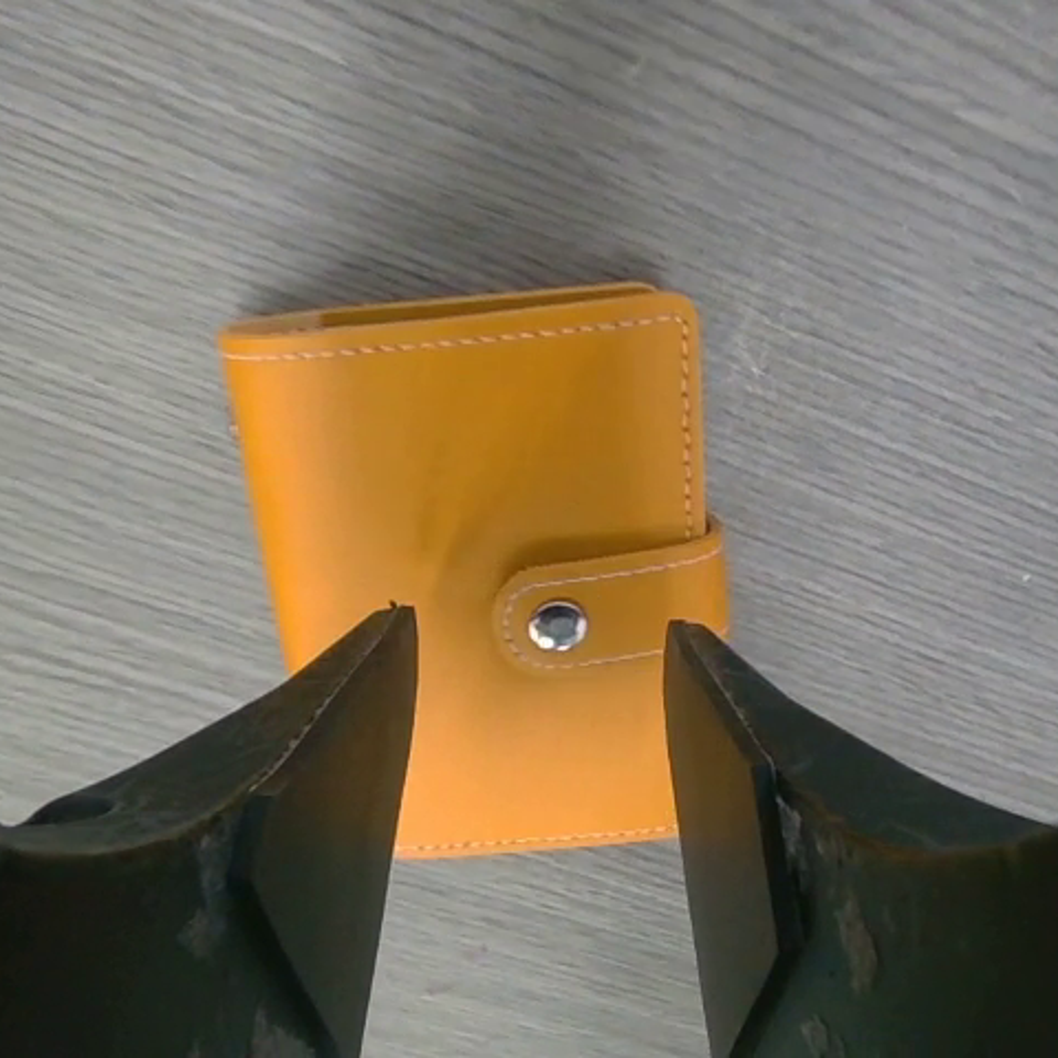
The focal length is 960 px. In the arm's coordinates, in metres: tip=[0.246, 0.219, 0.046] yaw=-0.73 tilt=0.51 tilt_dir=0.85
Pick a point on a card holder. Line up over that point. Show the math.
Card holder: at (470, 428)
Spot straight below the gripper: (531, 615)
Error right in the image ≈ -0.009 m
Error up in the image ≈ 0.031 m
Image right, in the arm's axes = (cos(yaw), sin(yaw)) = (cos(-0.73), sin(-0.73)) = (0.745, -0.667)
Image up, in the arm's axes = (-sin(yaw), cos(yaw)) = (0.667, 0.745)
Move = error right × image right + error up × image up = -0.009 × (0.745, -0.667) + 0.031 × (0.667, 0.745) = (0.014, 0.029) m
New position = tip + move = (0.246, 0.219) + (0.014, 0.029) = (0.260, 0.248) m
Length of the move = √(0.014² + 0.029²) = 0.032 m
Lined up already (within 0.02 m)? 0.032 ≥ 0.02, so no
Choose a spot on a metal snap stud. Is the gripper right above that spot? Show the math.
Metal snap stud: at (560, 627)
Spot straight below the gripper: (531, 615)
Error right in the image ≈ 0.005 m
Error up in the image ≈ -0.002 m
Image right, in the arm's axes = (cos(yaw), sin(yaw)) = (cos(-0.73), sin(-0.73)) = (0.745, -0.667)
Image up, in the arm's axes = (-sin(yaw), cos(yaw)) = (0.667, 0.745)
Move = error right × image right + error up × image up = 0.005 × (0.745, -0.667) + (-0.002) × (0.667, 0.745) = (0.002, -0.005) m
New position = tip + move = (0.246, 0.219) + (0.002, -0.005) = (0.248, 0.214) m
Length of the move = √(0.002² + (-0.005)²) = 0.005 m
Lined up (within 0.02 m)? 0.005 < 0.02, so yes
